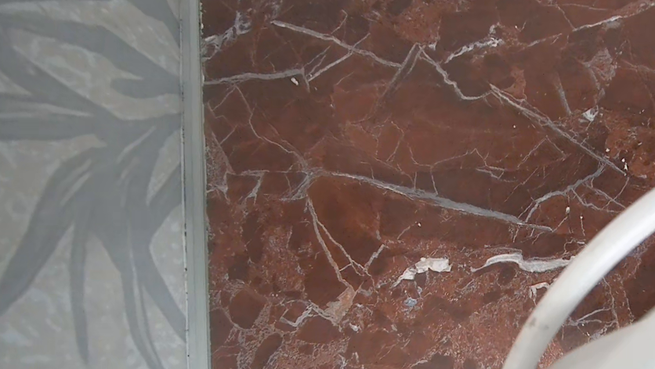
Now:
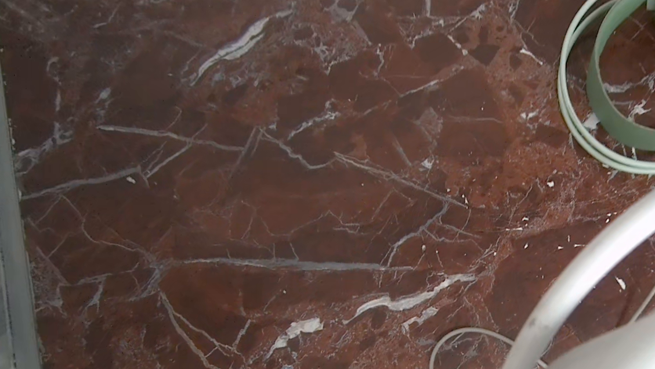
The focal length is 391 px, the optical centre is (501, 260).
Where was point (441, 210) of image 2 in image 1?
[595, 171]
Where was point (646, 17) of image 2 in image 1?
out of view
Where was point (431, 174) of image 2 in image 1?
[592, 128]
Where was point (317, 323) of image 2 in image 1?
[446, 264]
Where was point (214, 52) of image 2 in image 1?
out of view
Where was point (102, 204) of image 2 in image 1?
[268, 101]
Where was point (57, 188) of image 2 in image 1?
[232, 78]
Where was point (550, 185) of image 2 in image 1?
out of view
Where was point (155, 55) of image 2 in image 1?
out of view
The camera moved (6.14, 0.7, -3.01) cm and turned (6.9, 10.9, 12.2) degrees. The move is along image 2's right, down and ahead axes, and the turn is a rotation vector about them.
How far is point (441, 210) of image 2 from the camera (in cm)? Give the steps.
Match in image 1: (595, 171)
Lens distortion: small
Corrected for the turn = (595, 171) rotated by (-6.9, -10.9, -12.2) degrees = (503, 211)
Parallax in x = 503 - 441 = 62 px
Pixels from centre = 503 - 501 = 2 px
Depth = (focal length × move right - pixels from centre × move ahead) / parallax = (391 × 6.14 - 2 × (-3.01)) / 62 = (2400.74 - (-6.02)) / 62 = 2406.76 / 62 = 38.8 cm
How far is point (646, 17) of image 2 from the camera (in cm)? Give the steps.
Match in image 1: out of view, so can't triangulate
Depth by eye ≈ 42.6 cm
